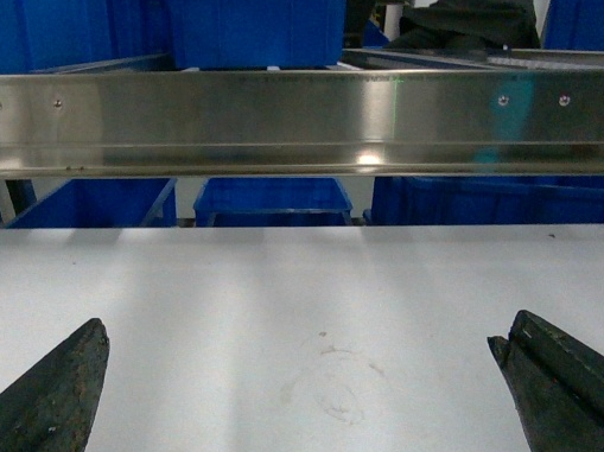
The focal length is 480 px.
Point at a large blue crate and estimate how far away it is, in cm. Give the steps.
Position in the image: (230, 36)
Edge pixels: (172, 18), (344, 16)
Span in pixels = sqrt((344 - 172)^2 + (18 - 16)^2) = 172 px
True span ≈ 31.6 cm
Distance = focal length * true span / span in pixels = 480 * 31.6 / 172 = 88.2 cm
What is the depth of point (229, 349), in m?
0.383
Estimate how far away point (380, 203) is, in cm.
104.0
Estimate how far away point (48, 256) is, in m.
0.500
